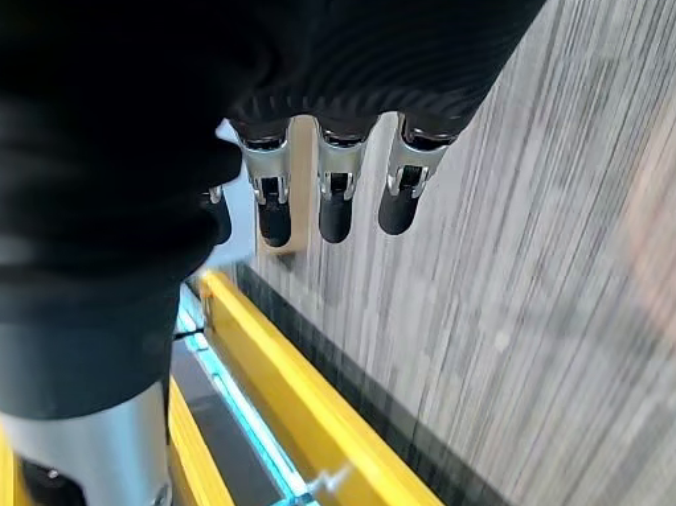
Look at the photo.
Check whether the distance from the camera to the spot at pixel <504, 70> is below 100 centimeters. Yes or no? yes
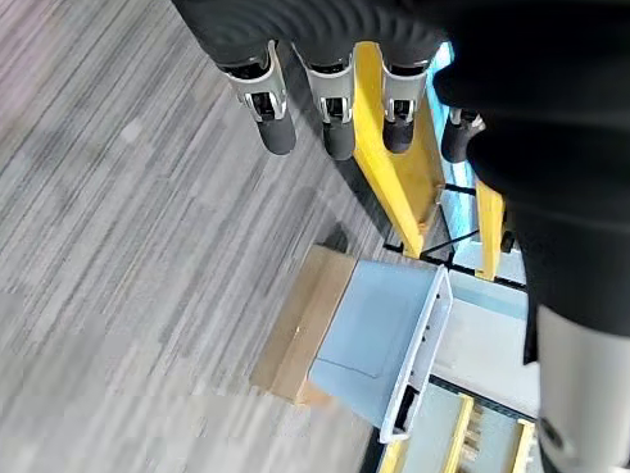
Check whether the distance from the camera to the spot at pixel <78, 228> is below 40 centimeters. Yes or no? no
